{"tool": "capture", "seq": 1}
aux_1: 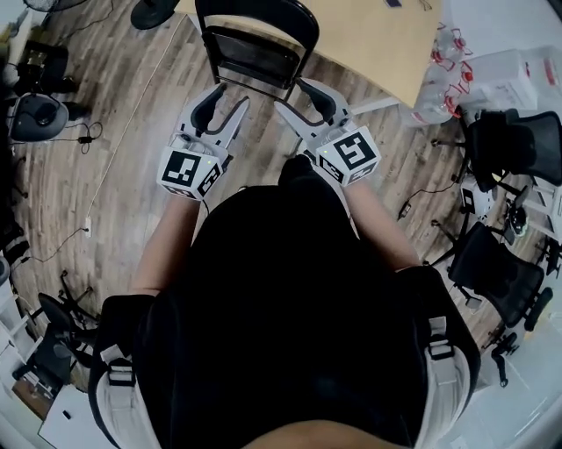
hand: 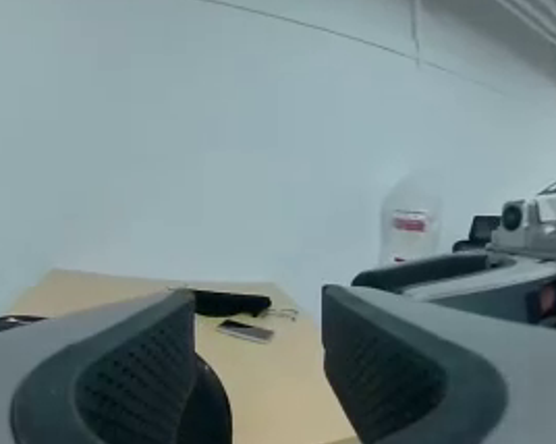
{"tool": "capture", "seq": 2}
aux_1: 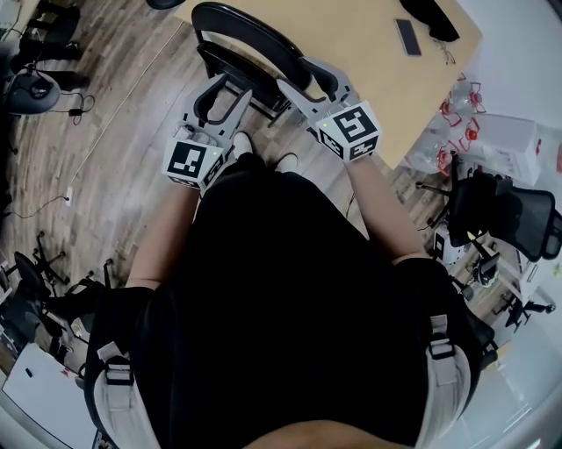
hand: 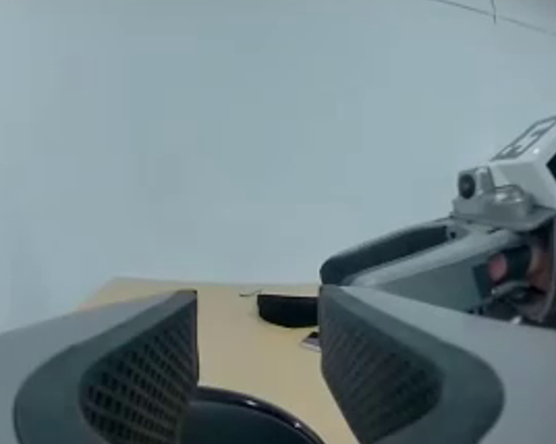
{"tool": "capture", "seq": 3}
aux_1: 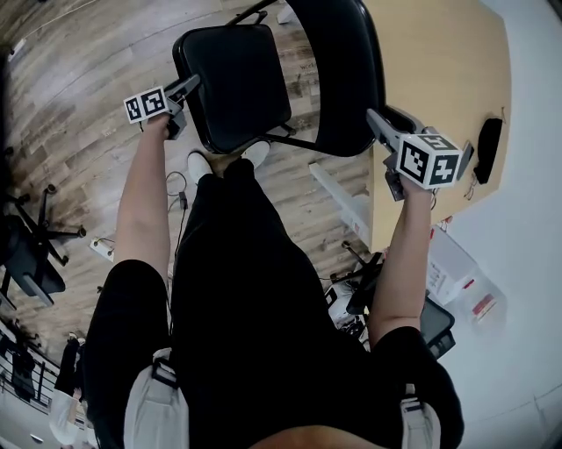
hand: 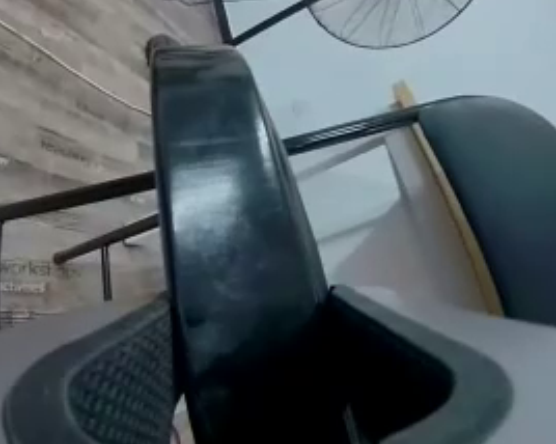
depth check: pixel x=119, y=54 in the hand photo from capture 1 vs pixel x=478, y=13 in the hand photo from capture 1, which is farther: pixel x=478, y=13 in the hand photo from capture 1
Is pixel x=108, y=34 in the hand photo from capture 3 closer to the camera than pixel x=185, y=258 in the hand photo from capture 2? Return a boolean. true
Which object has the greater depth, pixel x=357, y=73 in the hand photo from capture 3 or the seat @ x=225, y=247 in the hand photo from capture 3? pixel x=357, y=73 in the hand photo from capture 3
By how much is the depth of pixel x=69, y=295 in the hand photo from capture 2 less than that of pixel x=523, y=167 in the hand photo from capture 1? 1.17 meters
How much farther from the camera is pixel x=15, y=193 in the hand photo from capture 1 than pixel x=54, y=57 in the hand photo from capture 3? 0.49 meters
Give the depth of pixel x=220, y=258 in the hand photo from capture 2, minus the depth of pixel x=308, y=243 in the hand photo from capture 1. -0.37 meters
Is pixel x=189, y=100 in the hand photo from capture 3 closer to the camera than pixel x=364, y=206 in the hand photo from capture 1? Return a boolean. true
